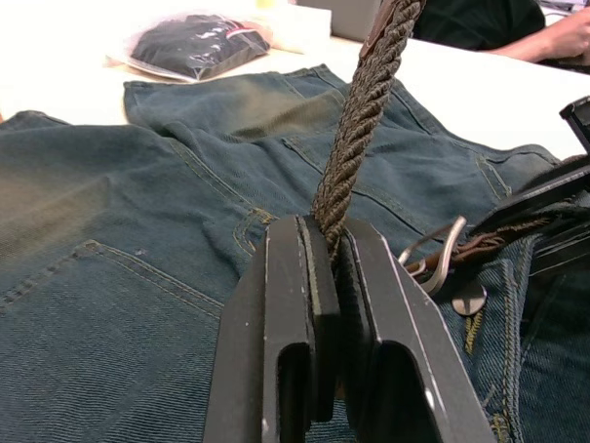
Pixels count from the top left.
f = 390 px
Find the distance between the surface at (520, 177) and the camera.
It's about 0.333 metres away.
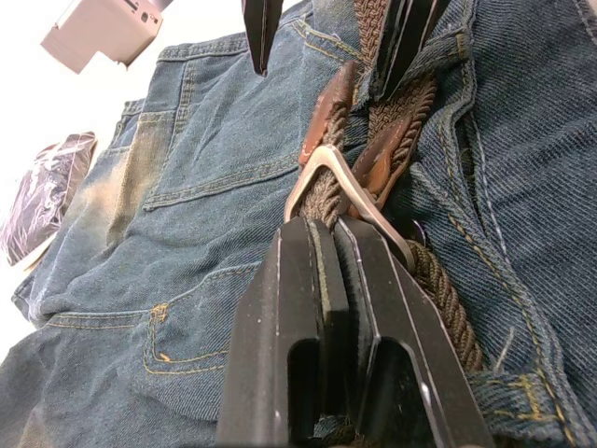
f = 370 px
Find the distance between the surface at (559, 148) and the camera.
It's about 0.100 metres away.
